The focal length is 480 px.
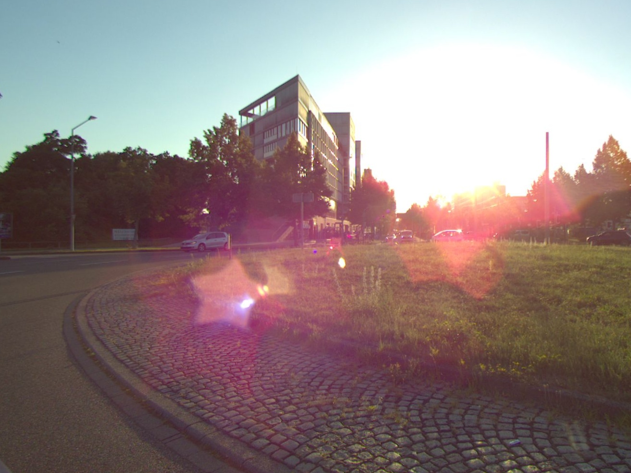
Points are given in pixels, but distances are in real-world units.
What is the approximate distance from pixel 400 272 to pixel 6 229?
51.7 meters

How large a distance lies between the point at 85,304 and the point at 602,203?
7149cm

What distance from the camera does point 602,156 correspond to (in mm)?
65934

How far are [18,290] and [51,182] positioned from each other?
5741cm

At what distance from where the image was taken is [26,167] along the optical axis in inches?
2498

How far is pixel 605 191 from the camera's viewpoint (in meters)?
63.0

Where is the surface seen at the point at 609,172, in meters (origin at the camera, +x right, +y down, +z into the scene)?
(40.95, -8.63, 62.99)

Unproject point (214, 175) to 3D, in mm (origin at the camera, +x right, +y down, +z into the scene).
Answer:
(-9628, -5816, 47171)

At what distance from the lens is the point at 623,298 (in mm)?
7204

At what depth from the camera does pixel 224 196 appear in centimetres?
4762

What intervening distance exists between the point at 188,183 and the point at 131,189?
5.06 m

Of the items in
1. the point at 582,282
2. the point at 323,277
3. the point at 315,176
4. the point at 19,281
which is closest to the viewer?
the point at 582,282

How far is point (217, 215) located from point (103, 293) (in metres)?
36.9

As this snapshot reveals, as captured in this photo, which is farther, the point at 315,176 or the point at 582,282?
the point at 315,176

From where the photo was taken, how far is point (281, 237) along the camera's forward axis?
7765cm

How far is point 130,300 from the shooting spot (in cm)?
974

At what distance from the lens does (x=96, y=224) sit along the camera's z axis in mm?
68728

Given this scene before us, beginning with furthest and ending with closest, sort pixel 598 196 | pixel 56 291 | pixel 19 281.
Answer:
pixel 598 196 > pixel 19 281 > pixel 56 291

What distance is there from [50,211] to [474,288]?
2203 inches

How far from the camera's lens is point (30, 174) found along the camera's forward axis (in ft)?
207

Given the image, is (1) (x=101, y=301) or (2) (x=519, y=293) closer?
(2) (x=519, y=293)

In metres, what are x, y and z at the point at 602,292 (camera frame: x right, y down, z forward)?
(4.76, 0.90, 7.56)

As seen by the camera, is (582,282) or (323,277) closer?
(582,282)
